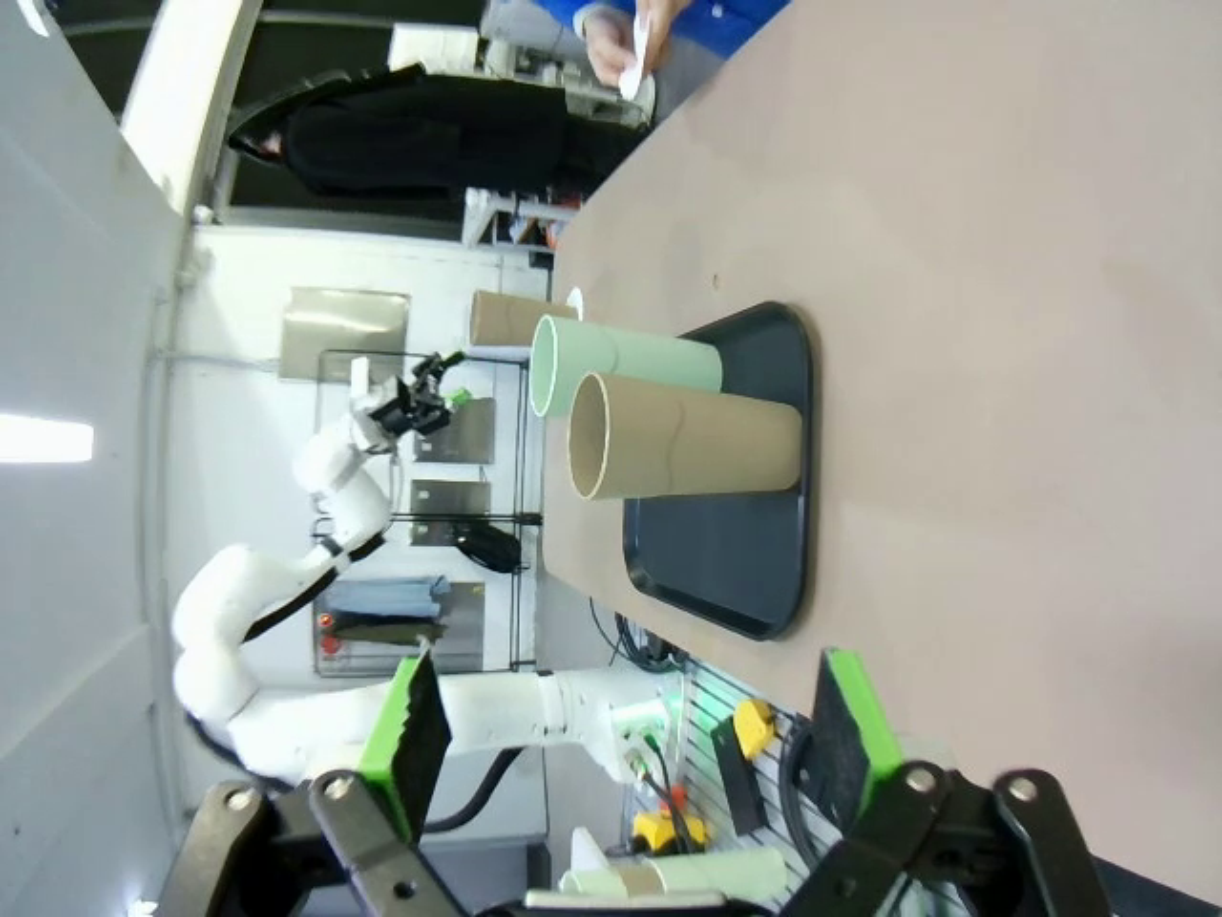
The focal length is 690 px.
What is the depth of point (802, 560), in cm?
47.9
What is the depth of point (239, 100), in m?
3.73
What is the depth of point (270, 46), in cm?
375.6
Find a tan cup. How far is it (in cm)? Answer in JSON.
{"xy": [642, 438], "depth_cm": 43.1}
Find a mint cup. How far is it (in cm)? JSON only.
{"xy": [569, 348], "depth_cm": 54.4}
